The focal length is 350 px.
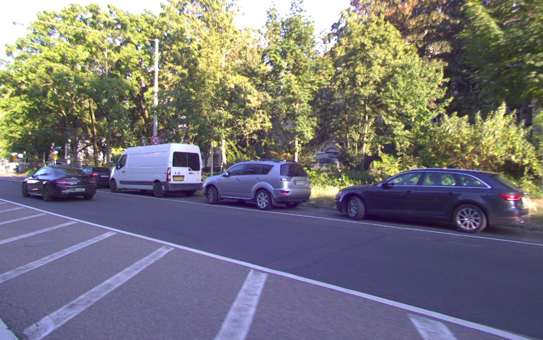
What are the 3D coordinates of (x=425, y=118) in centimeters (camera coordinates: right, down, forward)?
(618, -202, 1430)

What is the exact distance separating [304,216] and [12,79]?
28353mm

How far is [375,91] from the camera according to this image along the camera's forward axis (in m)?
17.3

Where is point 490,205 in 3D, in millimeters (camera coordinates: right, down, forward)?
(4773, 741, 7887)

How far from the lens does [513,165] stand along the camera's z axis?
14194 mm

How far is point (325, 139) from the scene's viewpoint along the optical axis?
2312 centimetres

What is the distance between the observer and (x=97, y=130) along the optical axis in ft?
123

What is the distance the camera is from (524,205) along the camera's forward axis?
7857mm

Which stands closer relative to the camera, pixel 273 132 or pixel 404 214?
pixel 404 214

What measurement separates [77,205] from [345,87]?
13.5 meters

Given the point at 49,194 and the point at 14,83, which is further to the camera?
the point at 14,83

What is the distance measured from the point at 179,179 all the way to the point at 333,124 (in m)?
11.1

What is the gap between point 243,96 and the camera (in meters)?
18.9

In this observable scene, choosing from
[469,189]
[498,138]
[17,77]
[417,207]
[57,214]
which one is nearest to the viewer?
[469,189]

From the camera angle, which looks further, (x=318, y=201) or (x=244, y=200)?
(x=318, y=201)

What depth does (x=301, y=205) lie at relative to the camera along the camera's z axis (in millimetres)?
11811

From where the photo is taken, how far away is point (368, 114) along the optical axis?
803 inches

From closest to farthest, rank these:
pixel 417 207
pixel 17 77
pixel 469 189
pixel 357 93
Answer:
pixel 469 189
pixel 417 207
pixel 357 93
pixel 17 77

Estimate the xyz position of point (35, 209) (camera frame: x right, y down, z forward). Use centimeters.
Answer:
(-832, 135, 1212)

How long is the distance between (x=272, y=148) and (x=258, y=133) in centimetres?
174

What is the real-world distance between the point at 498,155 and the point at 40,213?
15.7 metres

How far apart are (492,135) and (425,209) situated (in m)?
6.01

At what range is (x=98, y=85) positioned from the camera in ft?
71.7
